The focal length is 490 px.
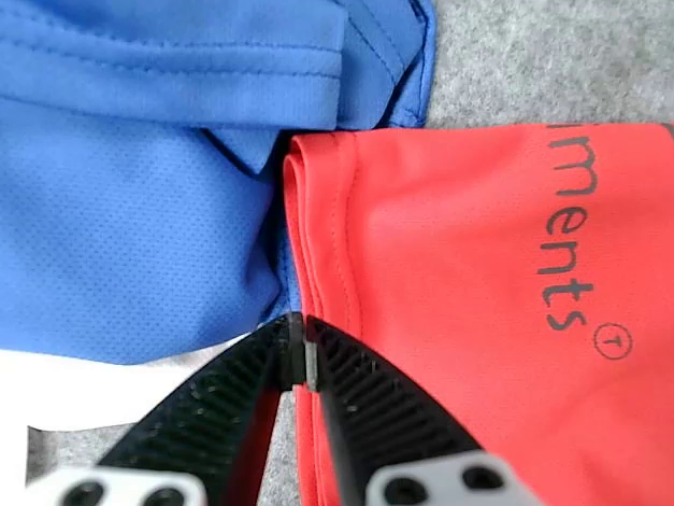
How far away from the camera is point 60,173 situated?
4.41 inches

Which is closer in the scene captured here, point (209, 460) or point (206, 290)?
point (209, 460)

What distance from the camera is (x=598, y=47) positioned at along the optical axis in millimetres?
159

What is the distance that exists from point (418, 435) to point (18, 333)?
99 mm

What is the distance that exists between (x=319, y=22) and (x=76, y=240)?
7.8 centimetres

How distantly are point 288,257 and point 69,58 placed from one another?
7.3 cm

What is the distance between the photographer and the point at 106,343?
118 millimetres

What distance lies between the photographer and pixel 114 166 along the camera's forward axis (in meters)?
0.113

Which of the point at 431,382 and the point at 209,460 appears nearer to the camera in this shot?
the point at 209,460

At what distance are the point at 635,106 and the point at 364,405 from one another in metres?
0.139

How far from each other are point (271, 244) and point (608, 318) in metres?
0.105

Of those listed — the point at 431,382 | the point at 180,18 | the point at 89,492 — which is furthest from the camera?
the point at 431,382

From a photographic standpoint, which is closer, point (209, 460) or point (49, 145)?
point (209, 460)

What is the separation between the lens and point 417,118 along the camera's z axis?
0.509 feet

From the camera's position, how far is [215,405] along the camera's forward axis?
0.091 meters

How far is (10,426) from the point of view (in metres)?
0.168

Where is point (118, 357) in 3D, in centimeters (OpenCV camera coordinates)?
(-5.4, 2.6, 11.9)

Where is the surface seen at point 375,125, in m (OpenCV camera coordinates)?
(0.012, -0.040, 0.154)

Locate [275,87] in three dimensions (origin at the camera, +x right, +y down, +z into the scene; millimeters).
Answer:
(-14, -39, 114)

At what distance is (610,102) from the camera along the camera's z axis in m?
0.162

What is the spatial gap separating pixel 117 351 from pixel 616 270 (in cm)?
14.3

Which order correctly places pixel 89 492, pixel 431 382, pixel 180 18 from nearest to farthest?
pixel 89 492 → pixel 180 18 → pixel 431 382

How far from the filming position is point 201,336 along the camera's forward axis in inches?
4.83
